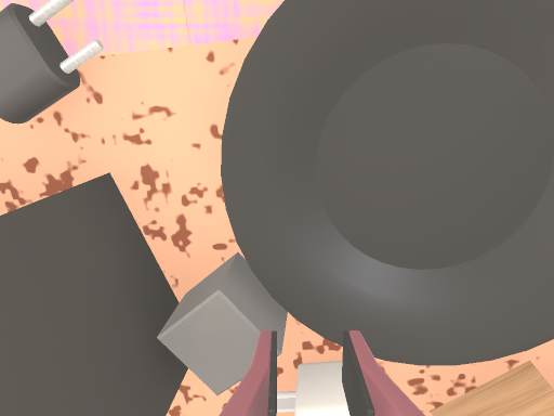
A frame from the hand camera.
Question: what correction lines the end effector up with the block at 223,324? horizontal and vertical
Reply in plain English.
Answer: Translate 1.3 inches left and 0.3 inches up.

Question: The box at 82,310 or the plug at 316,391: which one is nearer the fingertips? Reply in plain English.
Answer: The plug is nearest.

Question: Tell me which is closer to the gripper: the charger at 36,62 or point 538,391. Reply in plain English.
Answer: The nearer one: point 538,391.

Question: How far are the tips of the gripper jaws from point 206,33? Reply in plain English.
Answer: The fingertips are 5.0 inches from point 206,33.

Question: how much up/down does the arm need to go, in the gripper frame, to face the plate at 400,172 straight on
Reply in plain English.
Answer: Looks like 2.5 inches up.

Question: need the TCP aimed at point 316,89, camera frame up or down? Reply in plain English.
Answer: Up, toward point 316,89.

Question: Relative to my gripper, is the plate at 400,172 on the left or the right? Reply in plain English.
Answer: I'd say right.

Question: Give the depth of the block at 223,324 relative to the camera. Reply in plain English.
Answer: I'd say 5.5 inches.

